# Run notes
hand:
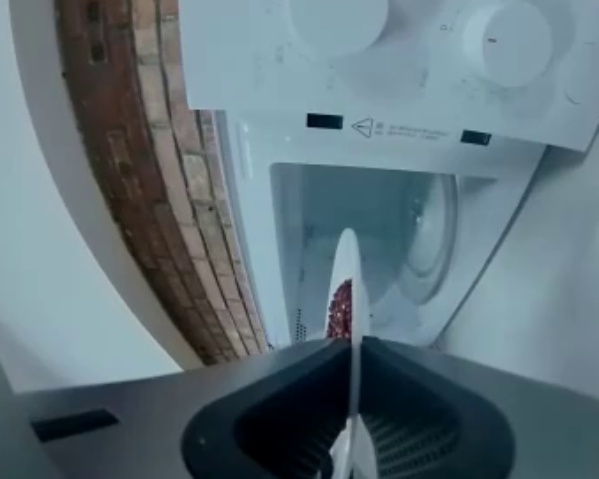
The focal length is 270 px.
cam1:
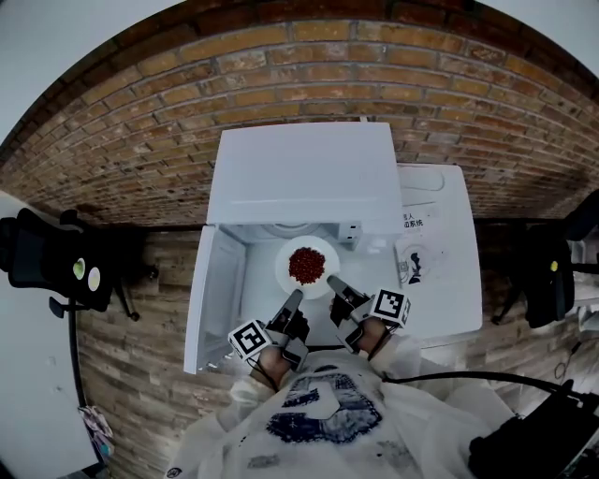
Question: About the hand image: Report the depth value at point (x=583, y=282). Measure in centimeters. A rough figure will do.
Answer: Approximately 12 cm

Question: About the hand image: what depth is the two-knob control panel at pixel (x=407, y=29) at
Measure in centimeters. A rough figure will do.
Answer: Approximately 9 cm

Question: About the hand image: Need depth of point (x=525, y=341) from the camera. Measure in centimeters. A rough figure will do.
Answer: Approximately 18 cm

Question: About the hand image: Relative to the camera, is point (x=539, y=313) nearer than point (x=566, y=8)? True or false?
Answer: False

